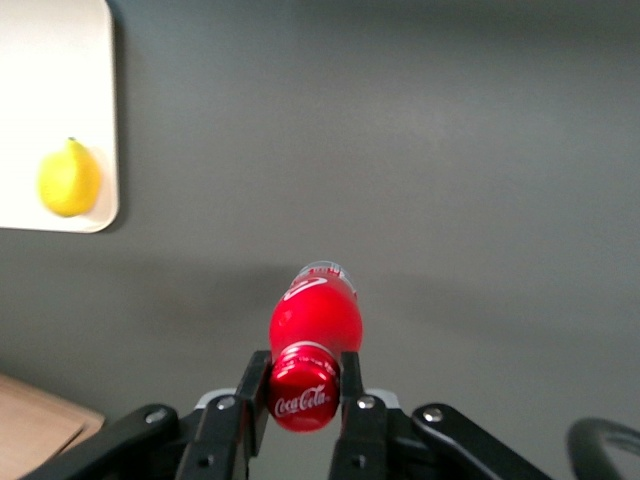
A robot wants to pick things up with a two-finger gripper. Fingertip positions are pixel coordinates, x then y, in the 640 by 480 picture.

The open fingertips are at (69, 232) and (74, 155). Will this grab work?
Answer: No

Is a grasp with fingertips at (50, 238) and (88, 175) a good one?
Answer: No

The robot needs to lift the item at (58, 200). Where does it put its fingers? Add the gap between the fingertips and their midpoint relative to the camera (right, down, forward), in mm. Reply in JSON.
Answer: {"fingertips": [[32, 190], [105, 224]], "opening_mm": 88, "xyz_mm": [-287, -37, 430]}

